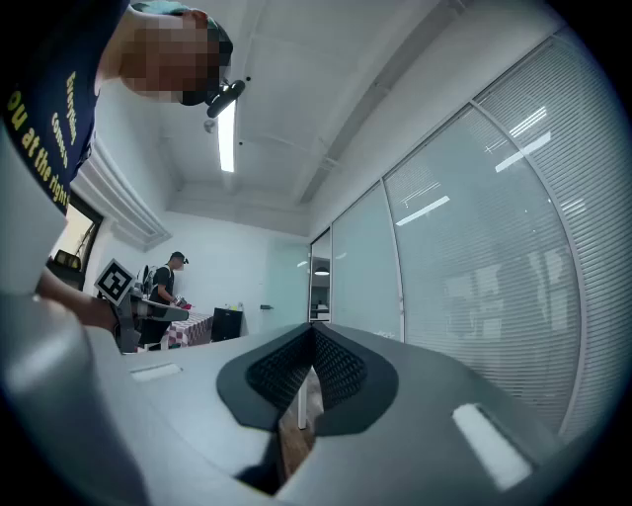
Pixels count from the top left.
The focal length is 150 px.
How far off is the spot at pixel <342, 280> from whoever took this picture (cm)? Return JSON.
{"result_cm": 184.4}

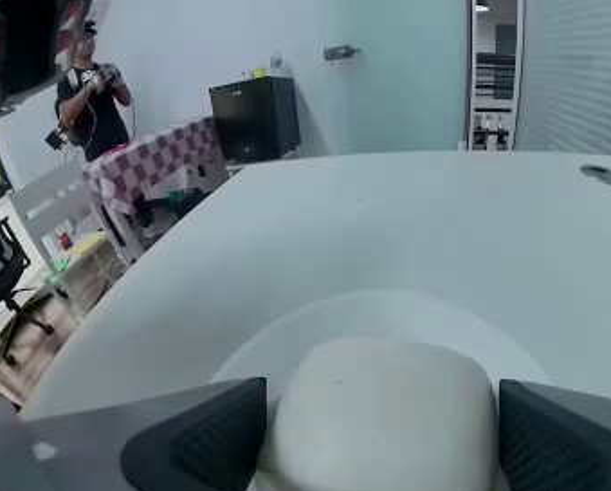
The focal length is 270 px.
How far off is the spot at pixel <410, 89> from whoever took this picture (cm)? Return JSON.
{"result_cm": 153.4}

